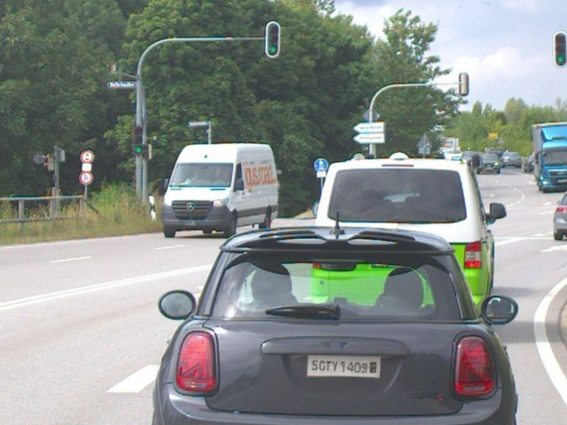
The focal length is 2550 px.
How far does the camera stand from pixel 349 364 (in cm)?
1119

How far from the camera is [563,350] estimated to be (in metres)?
25.2

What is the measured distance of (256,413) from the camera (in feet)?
37.0

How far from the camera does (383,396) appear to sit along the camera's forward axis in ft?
36.8

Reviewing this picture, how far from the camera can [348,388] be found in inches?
443

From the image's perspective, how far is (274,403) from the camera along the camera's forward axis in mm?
11332

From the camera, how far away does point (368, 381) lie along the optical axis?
1125 cm

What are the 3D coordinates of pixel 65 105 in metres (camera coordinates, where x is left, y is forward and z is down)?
(6.80, 79.45, -3.33)

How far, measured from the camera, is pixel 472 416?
11219 millimetres

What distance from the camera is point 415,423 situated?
11.2 meters
